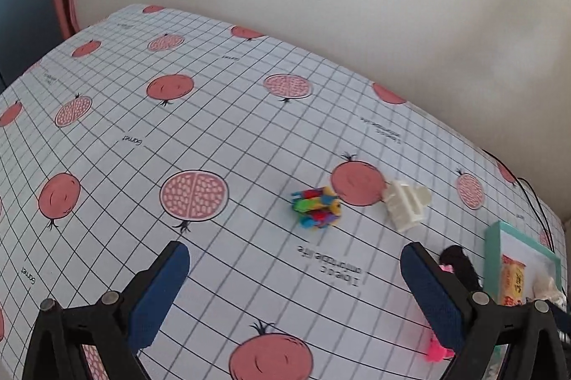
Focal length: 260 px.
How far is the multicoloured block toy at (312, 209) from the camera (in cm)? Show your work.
Real size ≈ 4.1 cm
Opposite edges: (297, 212), (340, 204)
Size in the image = sqrt((340 - 297)^2 + (212 - 204)^2) = 44 px
Depth = focal length * real size / size in the image = 260 * 4.1 / 44 = 24.2 cm
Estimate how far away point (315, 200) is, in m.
0.225
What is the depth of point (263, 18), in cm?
48.7
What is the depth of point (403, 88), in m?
0.466
